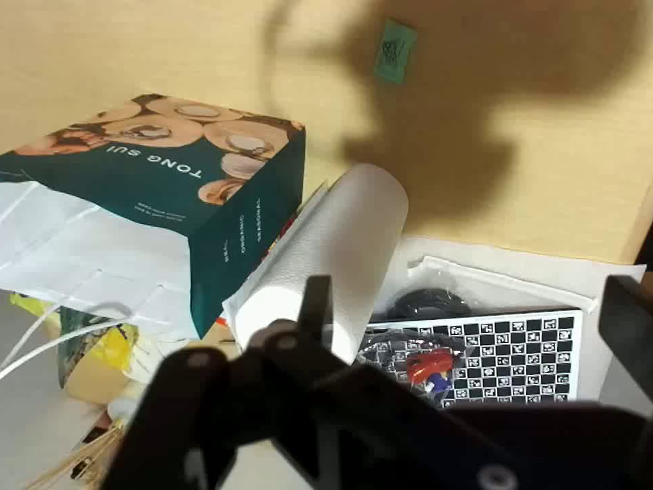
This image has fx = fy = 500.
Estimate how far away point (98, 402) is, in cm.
83.5
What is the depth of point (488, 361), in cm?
68.2
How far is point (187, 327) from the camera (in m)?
0.401
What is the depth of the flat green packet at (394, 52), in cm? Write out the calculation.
True size ≈ 3.7 cm
Edge pixels: (378, 47), (410, 57)
Size in the image = √((410 - 378)² + (57 - 47)²) = 34 px
Depth = focal length · true size / size in the image = 500 · 3.7 / 34 = 54.4 cm
